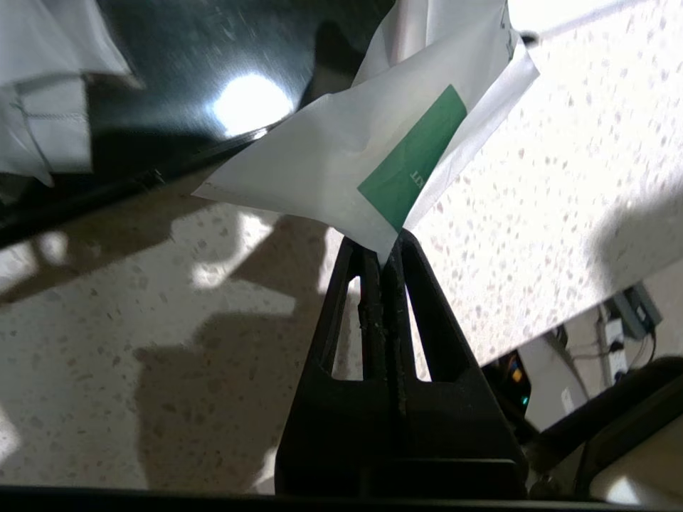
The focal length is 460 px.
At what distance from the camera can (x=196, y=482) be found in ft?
0.614

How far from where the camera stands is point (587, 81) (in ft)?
0.686

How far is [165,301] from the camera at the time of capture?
0.175 metres

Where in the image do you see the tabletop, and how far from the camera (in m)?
(595, 143), 0.214 m

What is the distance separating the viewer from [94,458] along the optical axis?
0.175 meters

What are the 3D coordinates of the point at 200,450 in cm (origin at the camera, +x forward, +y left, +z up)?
(18.6, 5.8, -7.9)

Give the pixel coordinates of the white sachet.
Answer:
(376, 153)

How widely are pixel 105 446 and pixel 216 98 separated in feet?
0.458

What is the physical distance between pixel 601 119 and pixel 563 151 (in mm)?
25

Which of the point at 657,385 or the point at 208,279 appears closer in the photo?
the point at 208,279

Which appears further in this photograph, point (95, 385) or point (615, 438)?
point (615, 438)

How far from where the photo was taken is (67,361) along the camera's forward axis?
6.64 inches

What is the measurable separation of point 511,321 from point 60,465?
0.197 metres

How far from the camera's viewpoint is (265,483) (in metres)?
0.195

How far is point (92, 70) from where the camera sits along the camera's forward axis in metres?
0.157

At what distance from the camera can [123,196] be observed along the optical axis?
166 mm

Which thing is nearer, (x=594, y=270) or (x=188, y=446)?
(x=188, y=446)

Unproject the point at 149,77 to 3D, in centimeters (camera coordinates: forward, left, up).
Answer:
(16.4, 6.8, 6.3)

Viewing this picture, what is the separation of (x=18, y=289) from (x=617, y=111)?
0.261 meters
